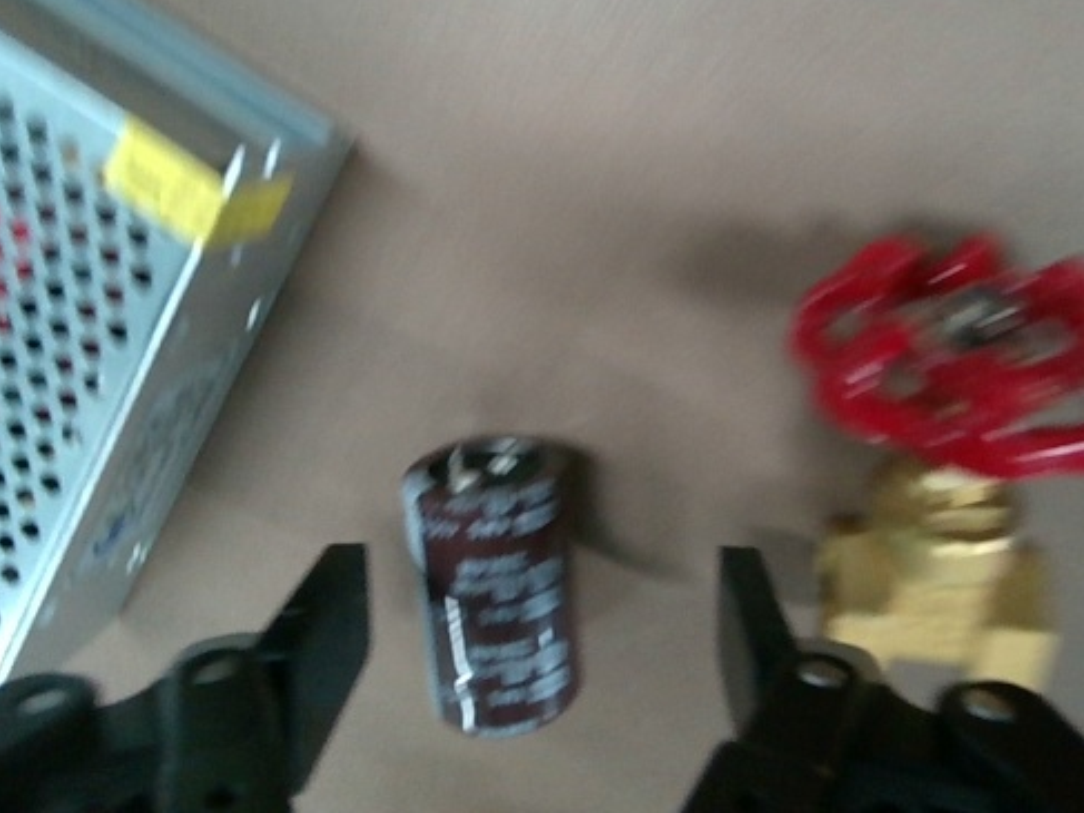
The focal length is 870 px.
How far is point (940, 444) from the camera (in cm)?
10.9
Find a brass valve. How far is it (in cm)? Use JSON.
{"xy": [944, 580], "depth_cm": 13.6}
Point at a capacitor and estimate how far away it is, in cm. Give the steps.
Position in the image: (493, 615)
Edge pixels: (486, 437), (495, 733)
Size in the image = √((495 − 486)² + (733 − 437)²) = 296 px
Actual size ≈ 5.2 cm
Distance = focal length × actual size ÷ size in the image = 870 × 5.2 ÷ 296 = 15.3 cm
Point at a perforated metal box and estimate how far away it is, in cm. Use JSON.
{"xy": [32, 370], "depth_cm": 14.2}
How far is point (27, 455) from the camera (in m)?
0.145
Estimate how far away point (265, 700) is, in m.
0.108
